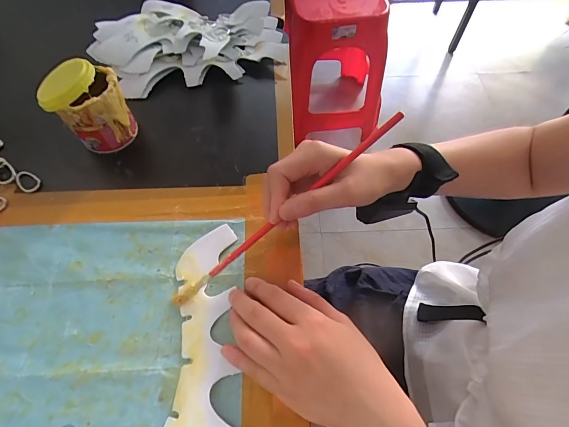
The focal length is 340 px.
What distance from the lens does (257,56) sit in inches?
18.22

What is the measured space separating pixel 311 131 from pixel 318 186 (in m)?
0.995

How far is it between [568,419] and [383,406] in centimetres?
11.2

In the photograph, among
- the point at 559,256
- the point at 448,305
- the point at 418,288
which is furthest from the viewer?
the point at 418,288

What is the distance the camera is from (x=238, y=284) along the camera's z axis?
0.316 m

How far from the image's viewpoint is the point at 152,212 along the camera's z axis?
358 mm

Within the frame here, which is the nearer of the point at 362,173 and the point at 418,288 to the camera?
the point at 362,173

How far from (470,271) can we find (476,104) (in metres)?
1.361

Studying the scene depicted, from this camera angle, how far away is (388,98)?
1403 mm

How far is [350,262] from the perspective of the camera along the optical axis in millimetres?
1140

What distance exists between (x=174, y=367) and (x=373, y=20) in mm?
1113

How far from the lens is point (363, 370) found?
25.5 centimetres

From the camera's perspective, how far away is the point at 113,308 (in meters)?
0.308

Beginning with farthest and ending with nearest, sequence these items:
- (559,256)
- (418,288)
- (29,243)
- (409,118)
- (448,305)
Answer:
(409,118)
(418,288)
(448,305)
(29,243)
(559,256)

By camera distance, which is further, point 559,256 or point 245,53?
point 245,53

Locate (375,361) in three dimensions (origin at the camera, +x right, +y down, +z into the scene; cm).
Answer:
(7.1, 11.6, 26.6)

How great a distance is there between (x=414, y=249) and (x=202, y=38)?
3.069 feet

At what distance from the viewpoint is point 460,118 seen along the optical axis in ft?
4.873

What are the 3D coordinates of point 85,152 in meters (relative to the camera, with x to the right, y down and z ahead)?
(-0.235, -0.072, 0.401)

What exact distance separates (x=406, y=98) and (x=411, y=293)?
4.018 feet

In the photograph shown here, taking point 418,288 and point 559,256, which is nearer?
point 559,256

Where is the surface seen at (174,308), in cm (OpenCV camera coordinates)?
(-9.9, 8.6, 30.7)

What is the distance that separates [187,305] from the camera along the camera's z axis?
0.305 metres
